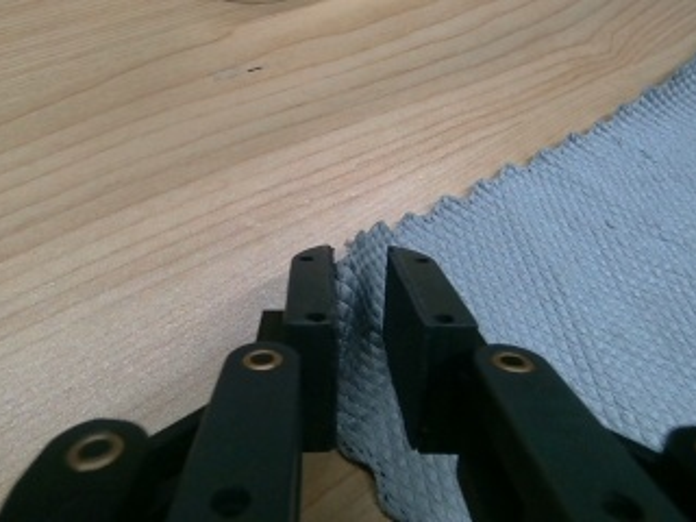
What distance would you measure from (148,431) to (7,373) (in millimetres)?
33

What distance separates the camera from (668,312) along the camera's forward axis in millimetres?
110

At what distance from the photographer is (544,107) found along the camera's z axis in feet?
0.556

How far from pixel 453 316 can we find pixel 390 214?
6.0cm

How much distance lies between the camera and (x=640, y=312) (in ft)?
0.357

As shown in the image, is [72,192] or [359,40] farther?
[359,40]

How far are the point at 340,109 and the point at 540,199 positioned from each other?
66 millimetres

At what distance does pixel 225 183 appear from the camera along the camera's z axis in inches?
5.05

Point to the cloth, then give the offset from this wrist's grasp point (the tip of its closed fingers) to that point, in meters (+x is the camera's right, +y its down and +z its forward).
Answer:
(590, 270), offset (0.055, -0.004, 0.002)

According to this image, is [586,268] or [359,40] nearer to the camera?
[586,268]

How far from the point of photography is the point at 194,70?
14.9 cm

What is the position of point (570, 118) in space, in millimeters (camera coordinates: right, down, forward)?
(77, -49, 169)

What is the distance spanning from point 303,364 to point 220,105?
0.329 feet

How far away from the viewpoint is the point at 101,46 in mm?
148

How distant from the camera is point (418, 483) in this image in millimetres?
82

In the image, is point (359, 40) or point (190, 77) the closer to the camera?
point (190, 77)

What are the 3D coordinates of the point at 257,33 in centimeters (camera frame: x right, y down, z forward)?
(-3.2, -8.0, 16.4)

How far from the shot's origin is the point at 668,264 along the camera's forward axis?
0.399 ft
